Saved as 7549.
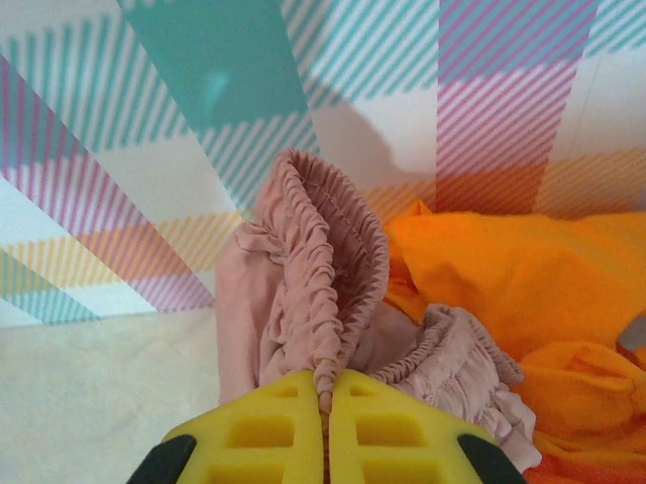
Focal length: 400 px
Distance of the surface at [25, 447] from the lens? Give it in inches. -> 17.5
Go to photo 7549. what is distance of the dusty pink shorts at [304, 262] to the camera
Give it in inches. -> 4.4
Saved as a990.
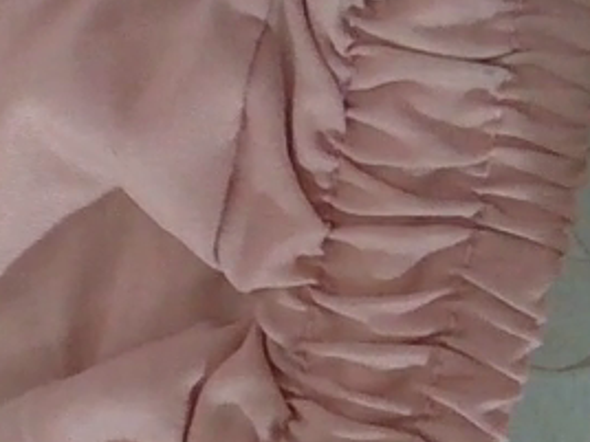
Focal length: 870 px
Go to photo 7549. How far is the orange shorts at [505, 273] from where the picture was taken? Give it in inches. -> 11.1
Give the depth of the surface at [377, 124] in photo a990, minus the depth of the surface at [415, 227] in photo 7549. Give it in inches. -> -8.6
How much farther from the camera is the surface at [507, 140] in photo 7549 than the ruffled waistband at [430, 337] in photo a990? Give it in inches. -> 7.6
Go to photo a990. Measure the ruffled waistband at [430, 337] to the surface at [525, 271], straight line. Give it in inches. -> 0.5
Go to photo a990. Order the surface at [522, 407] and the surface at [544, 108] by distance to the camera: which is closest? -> surface at [544, 108]
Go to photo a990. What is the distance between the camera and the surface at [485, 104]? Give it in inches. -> 3.9
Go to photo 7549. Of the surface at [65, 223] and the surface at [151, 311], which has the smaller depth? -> surface at [65, 223]
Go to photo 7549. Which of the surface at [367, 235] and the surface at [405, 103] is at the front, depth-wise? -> surface at [367, 235]
